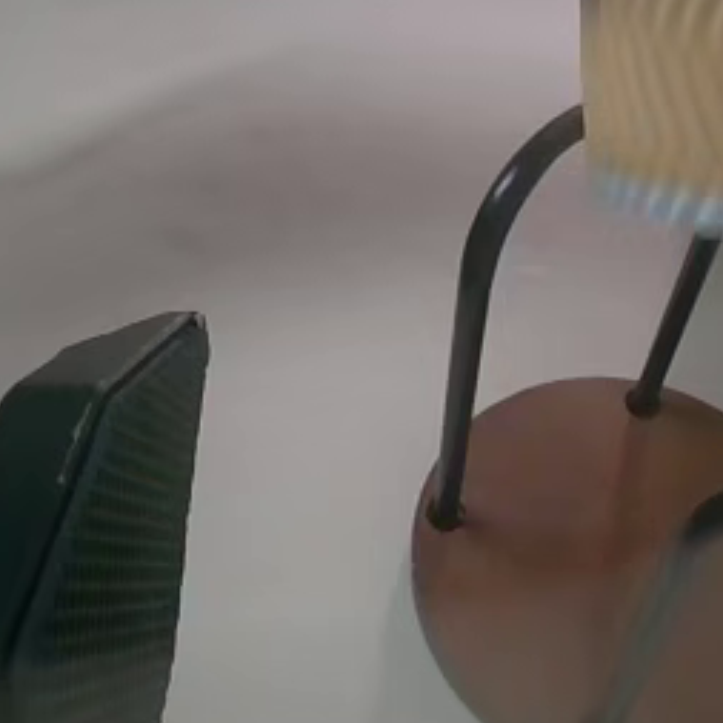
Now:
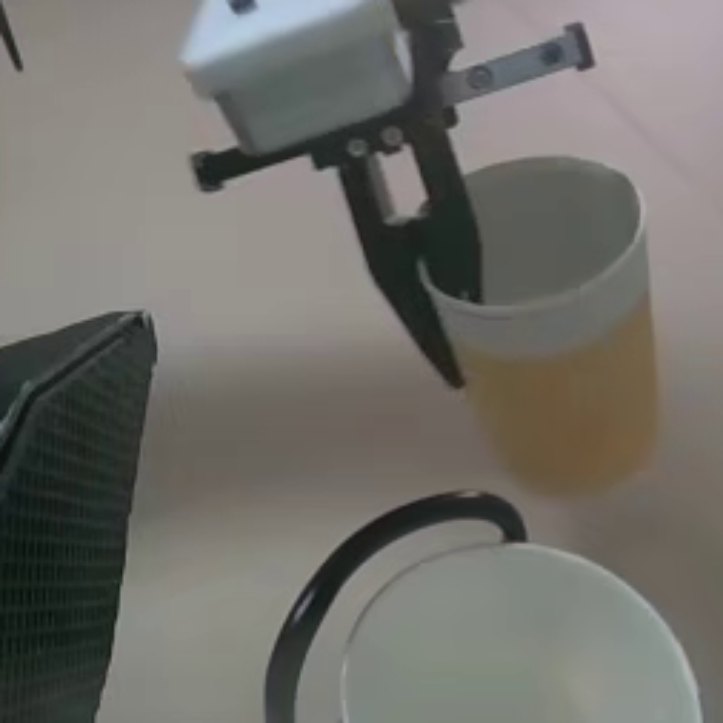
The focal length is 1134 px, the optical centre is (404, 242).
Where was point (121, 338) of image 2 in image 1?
on the gripper
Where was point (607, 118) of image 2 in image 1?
out of view
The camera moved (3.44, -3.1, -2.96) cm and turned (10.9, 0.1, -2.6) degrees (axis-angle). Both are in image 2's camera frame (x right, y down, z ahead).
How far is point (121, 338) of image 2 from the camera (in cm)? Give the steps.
Same point in image 1: it moves with the camera, so can't triangulate
Depth by eye ≈ 9.3 cm
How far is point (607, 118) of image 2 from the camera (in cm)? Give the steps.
Same point in image 1: out of view, so can't triangulate
Depth by eye ≈ 59.5 cm
